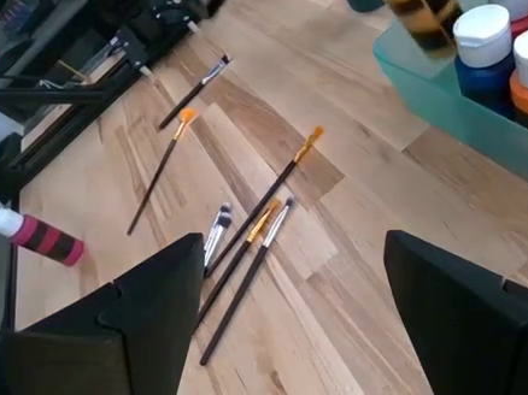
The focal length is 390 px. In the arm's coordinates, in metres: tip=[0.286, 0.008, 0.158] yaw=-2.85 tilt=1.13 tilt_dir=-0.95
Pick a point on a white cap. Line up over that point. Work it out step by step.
White cap: at (482, 28)
Where the gripper would land: (450, 364)
Error right in the picture ≈ 0.078 m
Error up in the picture ≈ 0.133 m
Picture right, in the arm's axes = (cos(yaw), sin(yaw)) = (cos(-2.85), sin(-2.85)) = (-0.958, -0.287)
Picture up, in the arm's axes = (-sin(yaw), cos(yaw)) = (0.287, -0.958)
Move = error right * picture right + error up * picture up = 0.078 * (-0.958, -0.287) + 0.133 * (0.287, -0.958) = (-0.037, -0.150) m
New position = tip + move = (0.286, 0.008) + (-0.037, -0.150) = (0.249, -0.142) m
Distance to move = sqrt((-0.037)^2 + (-0.150)^2) = 0.154 m
Lined up already (within 0.02 m)? 0.154 >= 0.02, so no
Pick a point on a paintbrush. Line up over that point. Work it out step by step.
Paintbrush: at (188, 113)
Where the gripper would land: (450, 364)
Error right in the picture ≈ -0.234 m
Error up in the picture ≈ 0.329 m
Picture right, in the arm's axes = (cos(yaw), sin(yaw)) = (cos(-2.85), sin(-2.85)) = (-0.958, -0.287)
Picture up, in the arm's axes = (-sin(yaw), cos(yaw)) = (0.287, -0.958)
Move = error right * picture right + error up * picture up = -0.234 * (-0.958, -0.287) + 0.329 * (0.287, -0.958) = (0.319, -0.248) m
New position = tip + move = (0.286, 0.008) + (0.319, -0.248) = (0.605, -0.240) m
Distance to move = sqrt(0.319^2 + (-0.248)^2) = 0.404 m
Lined up already (within 0.02 m)? 0.404 >= 0.02, so no
